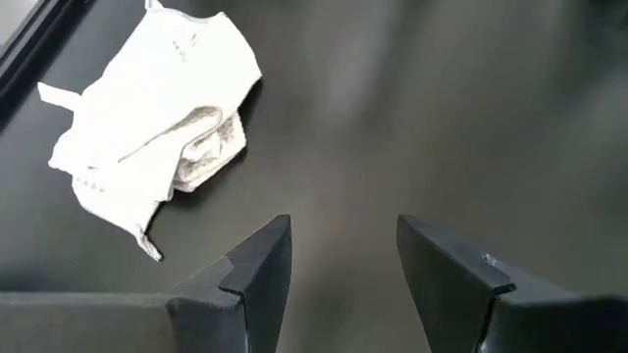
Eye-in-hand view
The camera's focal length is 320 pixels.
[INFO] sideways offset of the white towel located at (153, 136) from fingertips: left 14.4 centimeters
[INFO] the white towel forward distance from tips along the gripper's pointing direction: 15.9 centimeters
